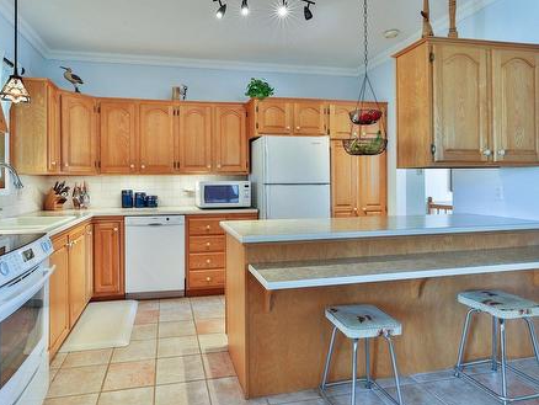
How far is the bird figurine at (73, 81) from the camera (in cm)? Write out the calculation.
Opposite edges: (60, 66), (80, 92)
Real size ≈ 34.9 cm
Apparent size = √((80 - 60)² + (92 - 66)²) = 33 px
Focal length ≈ 350 px
Depth = focal length · real size / apparent size = 350 · 34.9 / 33 = 370.2 cm
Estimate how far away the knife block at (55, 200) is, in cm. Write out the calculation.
Opposite edges: (43, 200), (66, 200)
Real size ≈ 24.7 cm
Apparent size = 66 - 43 = 23 px
Depth = focal length · real size / apparent size = 350 · 24.7 / 23 = 375.9 cm
